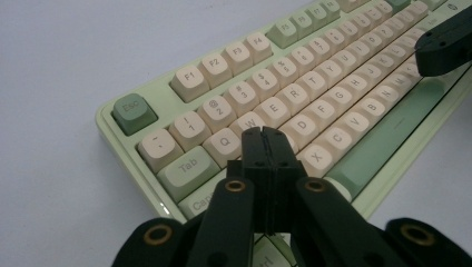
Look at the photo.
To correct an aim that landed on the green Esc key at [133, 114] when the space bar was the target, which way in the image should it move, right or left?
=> right
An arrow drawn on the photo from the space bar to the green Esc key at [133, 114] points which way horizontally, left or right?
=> left
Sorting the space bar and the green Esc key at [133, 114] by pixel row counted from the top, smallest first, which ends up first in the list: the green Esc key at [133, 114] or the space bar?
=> the green Esc key
